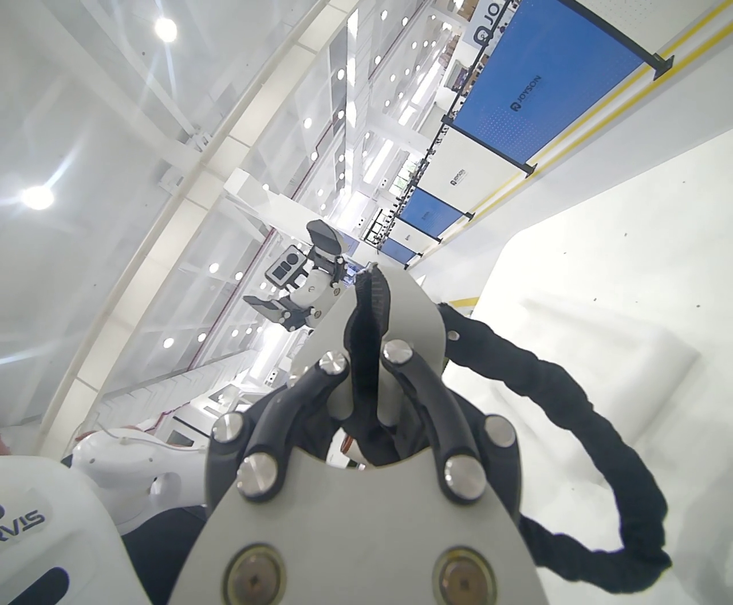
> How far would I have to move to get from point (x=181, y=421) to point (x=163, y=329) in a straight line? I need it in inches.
Going straight from point (x=181, y=421) to point (x=163, y=329) covers 100.8 in.
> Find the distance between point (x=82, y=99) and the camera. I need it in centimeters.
Point (x=82, y=99) lies at roughly 247.3 cm from the camera.
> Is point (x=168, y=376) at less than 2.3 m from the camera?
No.
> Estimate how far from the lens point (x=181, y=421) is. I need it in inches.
Measured from the camera, point (x=181, y=421) is 240.2 in away.
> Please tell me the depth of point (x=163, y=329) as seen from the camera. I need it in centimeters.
In camera coordinates, point (x=163, y=329) has a depth of 501.0 cm.
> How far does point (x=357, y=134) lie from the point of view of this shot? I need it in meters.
The estimated depth of point (x=357, y=134) from the camera is 6.672 m.
